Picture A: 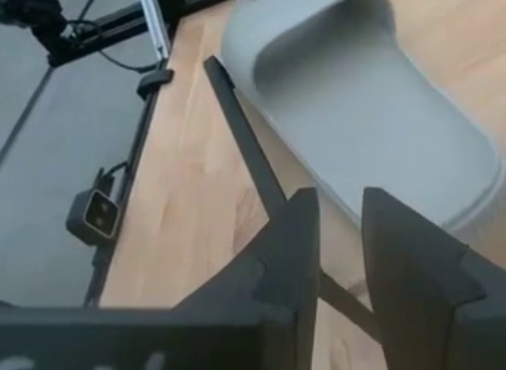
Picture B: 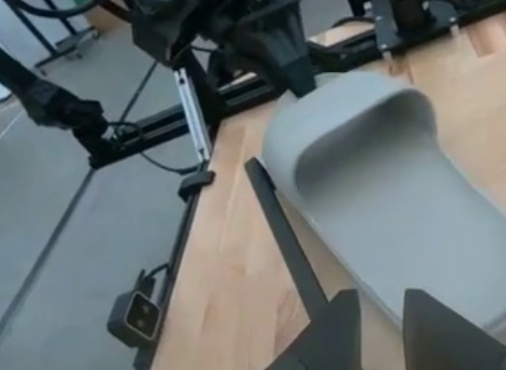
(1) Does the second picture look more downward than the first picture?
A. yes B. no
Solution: B
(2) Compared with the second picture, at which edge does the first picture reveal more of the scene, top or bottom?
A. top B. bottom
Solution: B
